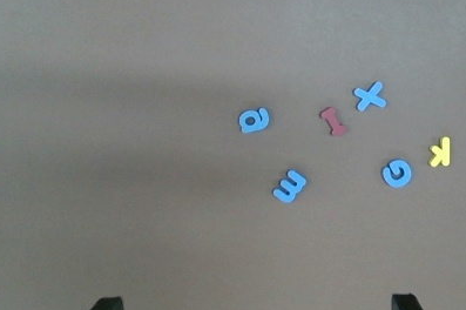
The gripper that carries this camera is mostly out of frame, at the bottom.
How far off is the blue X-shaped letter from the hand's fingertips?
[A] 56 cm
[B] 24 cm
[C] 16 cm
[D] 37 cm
[D] 37 cm
